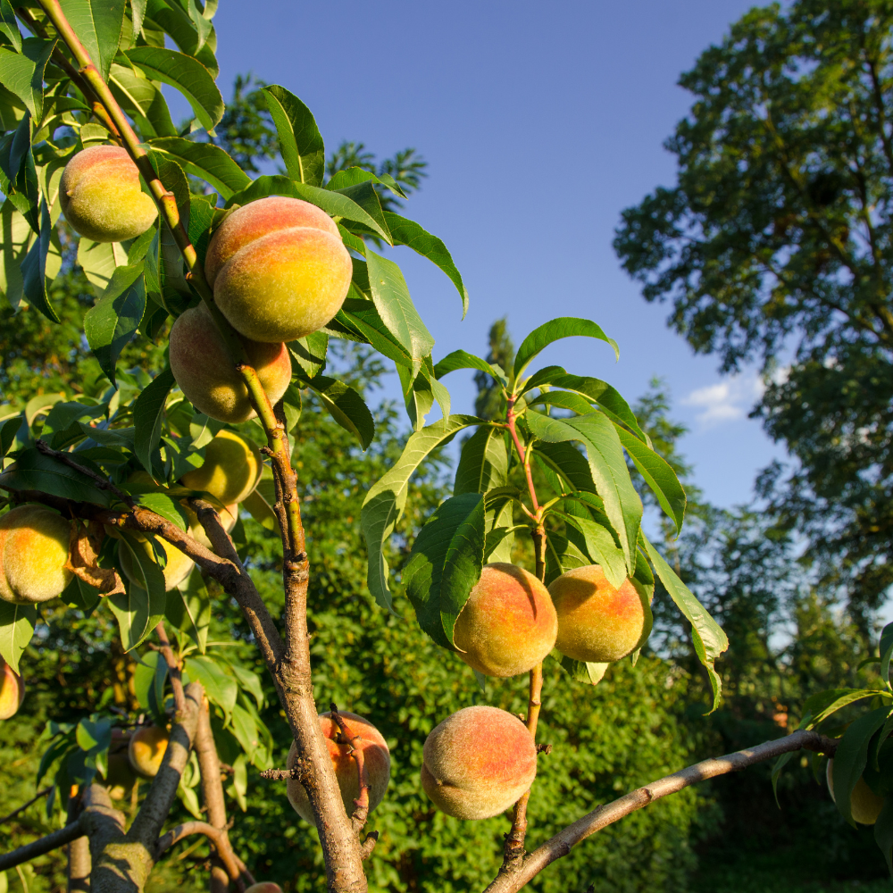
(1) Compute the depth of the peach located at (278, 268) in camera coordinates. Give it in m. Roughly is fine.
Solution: 0.43 m
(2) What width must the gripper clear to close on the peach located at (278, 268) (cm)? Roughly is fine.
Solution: 7 cm
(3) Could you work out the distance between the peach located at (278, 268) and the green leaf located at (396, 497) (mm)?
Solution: 176 mm
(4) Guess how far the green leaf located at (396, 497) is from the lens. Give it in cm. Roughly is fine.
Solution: 56 cm
